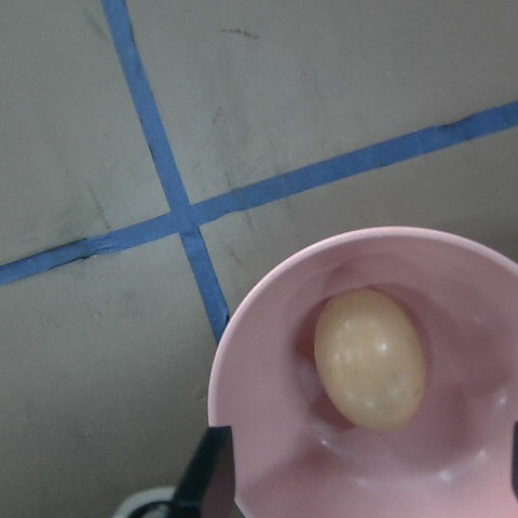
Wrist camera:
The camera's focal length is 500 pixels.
Looking through the gripper camera, what's the vertical distance between the gripper's aim line and the egg at 367,348?

20 mm up

How far ahead along the tool axis is the egg at 367,348 from the TCP?

35 mm

